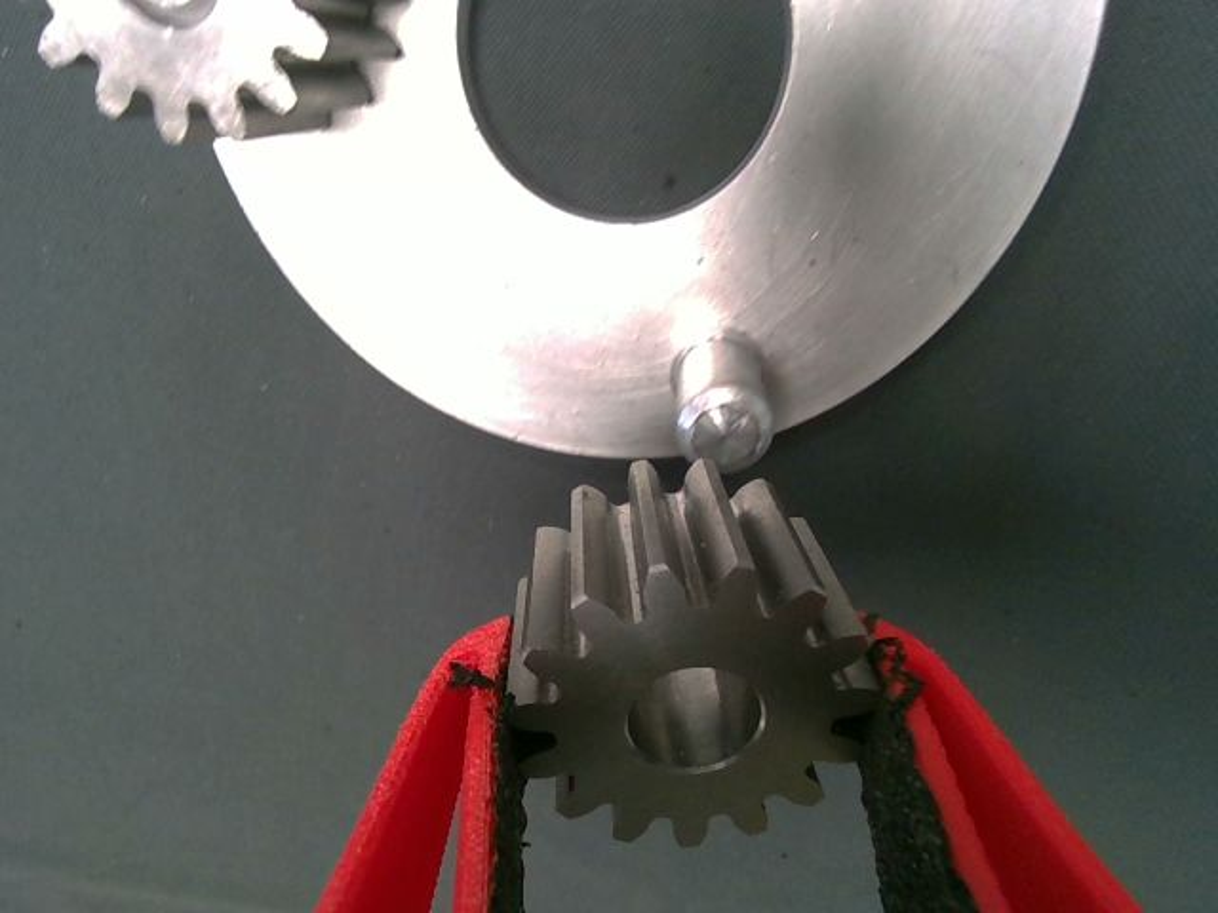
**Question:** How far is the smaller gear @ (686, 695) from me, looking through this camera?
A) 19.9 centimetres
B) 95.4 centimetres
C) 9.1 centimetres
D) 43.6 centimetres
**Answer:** C

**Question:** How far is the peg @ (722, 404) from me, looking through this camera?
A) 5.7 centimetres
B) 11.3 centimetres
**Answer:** B

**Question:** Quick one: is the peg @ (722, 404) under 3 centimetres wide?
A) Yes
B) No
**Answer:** A

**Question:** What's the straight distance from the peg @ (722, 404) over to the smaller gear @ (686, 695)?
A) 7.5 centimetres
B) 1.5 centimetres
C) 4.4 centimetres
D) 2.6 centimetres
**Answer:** C

